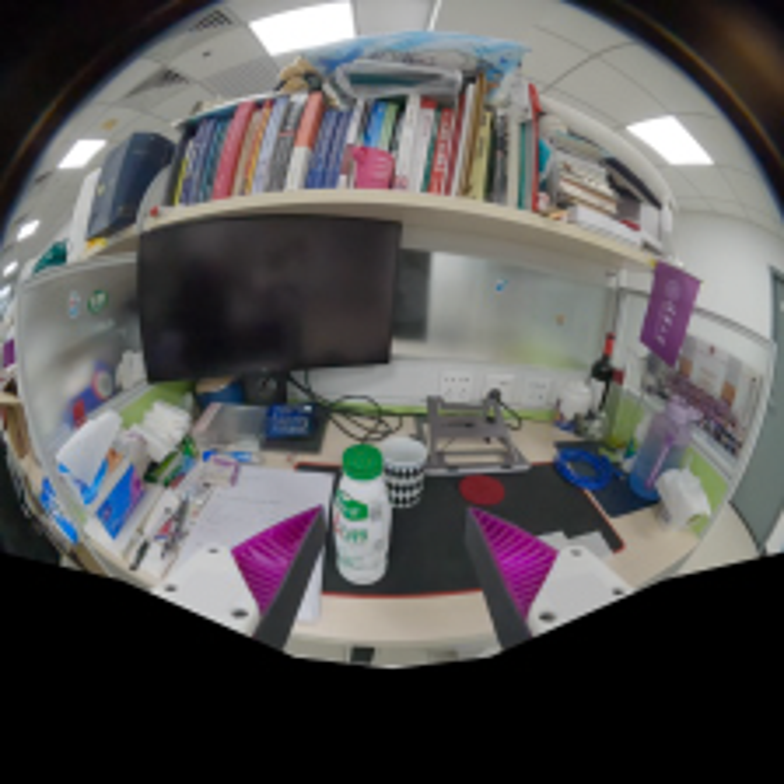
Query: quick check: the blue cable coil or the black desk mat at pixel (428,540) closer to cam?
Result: The black desk mat
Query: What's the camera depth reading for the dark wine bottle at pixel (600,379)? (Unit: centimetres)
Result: 70.9 centimeters
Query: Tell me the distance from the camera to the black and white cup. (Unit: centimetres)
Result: 52.7 centimeters
